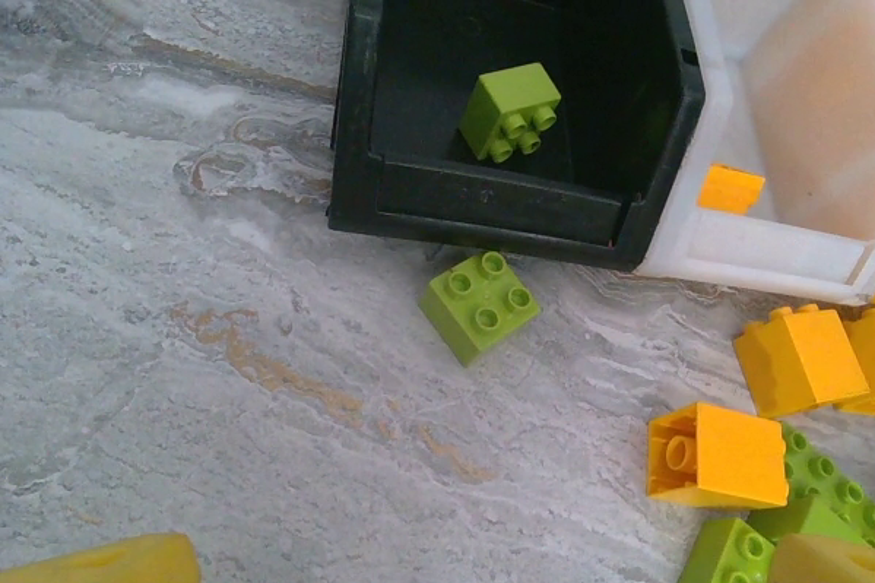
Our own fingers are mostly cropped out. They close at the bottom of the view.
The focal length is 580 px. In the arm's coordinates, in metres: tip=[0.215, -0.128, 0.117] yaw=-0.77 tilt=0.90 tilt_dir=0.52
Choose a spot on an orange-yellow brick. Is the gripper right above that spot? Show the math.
Orange-yellow brick: pixel (716, 456)
Spot straight below the gripper: (377, 580)
Gap right in the image ≈ 0.113 m
Gap up in the image ≈ 0.041 m
Image right, in the arm's axes = (cos(yaw), sin(yaw)) = (cos(-0.77), sin(-0.77)) = (0.718, -0.696)
Image up, in the arm's axes = (-sin(yaw), cos(yaw)) = (0.696, 0.718)
Move = gap right × image right + gap up × image up = 0.113 × (0.718, -0.696) + 0.041 × (0.696, 0.718) = (0.110, -0.049) m
Target = tip + move = (0.215, -0.128) + (0.110, -0.049) = (0.325, -0.177) m
Length of the move = √(0.110² + (-0.049)²) = 0.120 m
Lined up (within 0.02 m)? 0.120 ≥ 0.02, so no
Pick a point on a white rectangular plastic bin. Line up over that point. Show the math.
White rectangular plastic bin: pixel (820, 108)
Spot straight below the gripper: (377, 580)
Gap right in the image ≈ 0.198 m
Gap up in the image ≈ 0.220 m
Image right, in the arm's axes = (cos(yaw), sin(yaw)) = (cos(-0.77), sin(-0.77)) = (0.718, -0.696)
Image up, in the arm's axes = (-sin(yaw), cos(yaw)) = (0.696, 0.718)
Move = gap right × image right + gap up × image up = 0.198 × (0.718, -0.696) + 0.220 × (0.696, 0.718) = (0.295, 0.020) m
Target = tip + move = (0.215, -0.128) + (0.295, 0.020) = (0.510, -0.108) m
Length of the move = √(0.295² + 0.020²) = 0.296 m
Lined up to begin with (within 0.02 m)? 0.296 ≥ 0.02, so no
